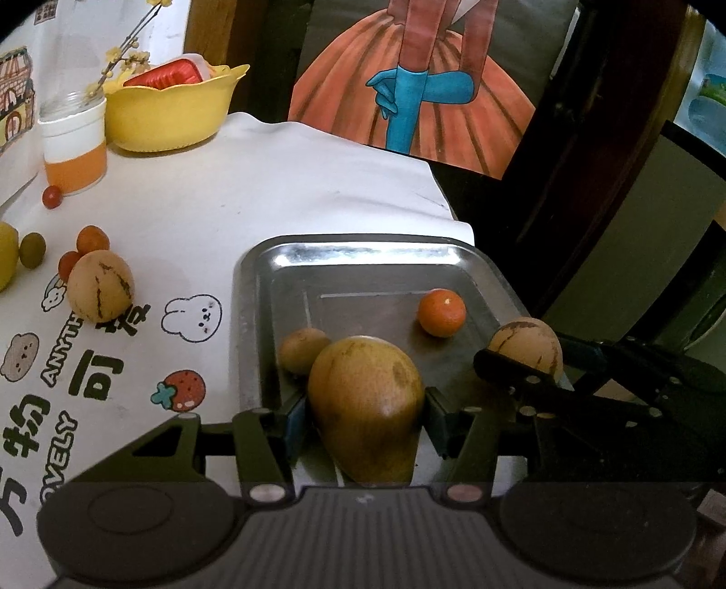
Planning a pinch grasp on the orange tangerine located at (441,312): how wide is it (centimeters)? Just the number.
3.3
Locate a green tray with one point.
Not in frame.
Point to a small brown fruit, then give the depth in centimeters.
(301,349), 17.4 centimeters
Find the yellow bowl. Give the pixel, then the depth in centimeters.
(172,113), 28.0 centimeters
From the camera, how far is the metal tray located at (363,252) (centimeters)? Just the number.
26.4
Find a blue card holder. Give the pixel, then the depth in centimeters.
Can't see any blue card holder.
